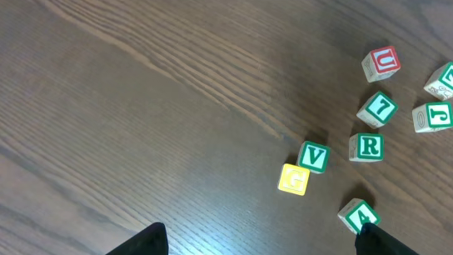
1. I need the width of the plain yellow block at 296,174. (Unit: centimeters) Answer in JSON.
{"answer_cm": 3.0}
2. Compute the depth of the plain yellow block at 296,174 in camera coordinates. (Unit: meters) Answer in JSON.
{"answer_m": 0.304}
